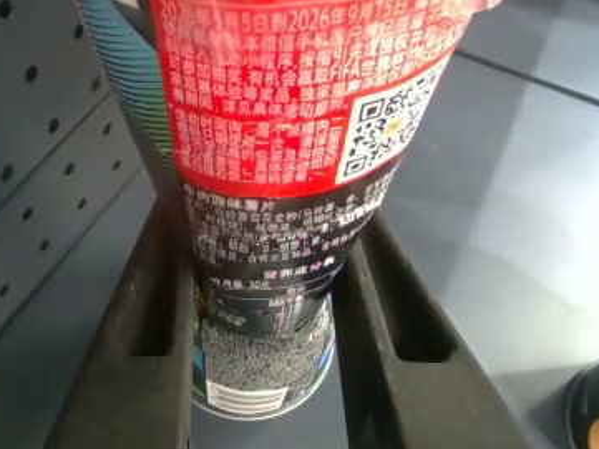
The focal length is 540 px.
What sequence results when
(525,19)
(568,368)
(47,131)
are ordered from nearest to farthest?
(47,131) < (568,368) < (525,19)

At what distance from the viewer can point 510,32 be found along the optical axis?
39.6 cm

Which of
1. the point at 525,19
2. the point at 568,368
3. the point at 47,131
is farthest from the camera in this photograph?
the point at 525,19

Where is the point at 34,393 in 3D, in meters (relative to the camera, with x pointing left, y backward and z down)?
(0.103, -0.196, 0.066)

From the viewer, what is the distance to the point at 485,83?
0.359 metres

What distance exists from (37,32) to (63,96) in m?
0.028

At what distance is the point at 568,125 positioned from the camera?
1.143ft

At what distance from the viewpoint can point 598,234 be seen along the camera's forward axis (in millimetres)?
301

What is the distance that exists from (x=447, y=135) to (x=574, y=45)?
0.141 metres

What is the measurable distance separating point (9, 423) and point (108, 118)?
0.125 meters

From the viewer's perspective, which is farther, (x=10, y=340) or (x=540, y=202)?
(x=540, y=202)

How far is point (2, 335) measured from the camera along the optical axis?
0.665 feet

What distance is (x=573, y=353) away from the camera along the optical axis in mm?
258

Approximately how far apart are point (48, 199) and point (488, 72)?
0.286 metres

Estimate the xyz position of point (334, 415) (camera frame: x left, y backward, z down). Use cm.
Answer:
(-1.2, -21.2, 7.3)

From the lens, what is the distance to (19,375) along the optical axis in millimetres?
197

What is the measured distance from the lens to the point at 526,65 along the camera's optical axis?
37.6 centimetres

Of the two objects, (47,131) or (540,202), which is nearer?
(47,131)

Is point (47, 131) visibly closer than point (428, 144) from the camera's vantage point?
Yes

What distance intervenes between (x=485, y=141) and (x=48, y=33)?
0.814 feet

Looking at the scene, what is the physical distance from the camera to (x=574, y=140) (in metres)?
0.341

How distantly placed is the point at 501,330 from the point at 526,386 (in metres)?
0.025

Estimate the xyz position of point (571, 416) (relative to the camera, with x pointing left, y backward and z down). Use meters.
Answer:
(-0.104, -0.229, 0.075)
